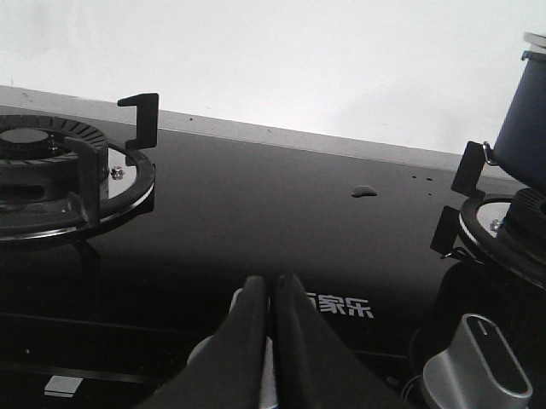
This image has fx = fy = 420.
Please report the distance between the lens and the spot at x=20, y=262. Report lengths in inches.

9.3

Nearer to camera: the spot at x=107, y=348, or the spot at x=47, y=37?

spot at x=107, y=348

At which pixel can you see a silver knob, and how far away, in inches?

x=473, y=366, 6.7 inches

